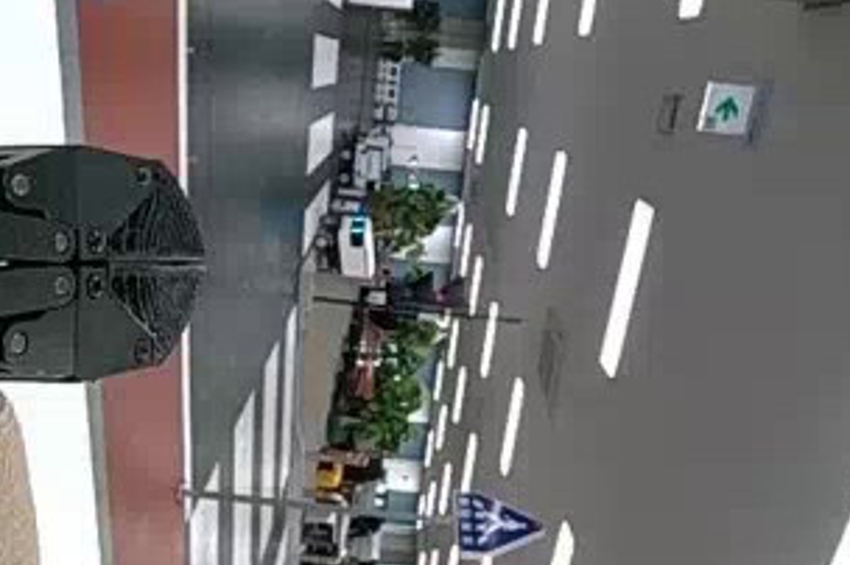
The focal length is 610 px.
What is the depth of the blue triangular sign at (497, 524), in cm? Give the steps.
Real size ≈ 44.6 cm
Endpoints: (459, 524), (541, 524)
Apparent size = 541 - 459 = 82 px
Distance from the camera = focal length · real size / apparent size = 610 · 44.6 / 82 = 331.8 cm
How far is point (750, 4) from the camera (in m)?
3.00
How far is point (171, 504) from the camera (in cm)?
334.9
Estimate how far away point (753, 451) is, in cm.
261.9
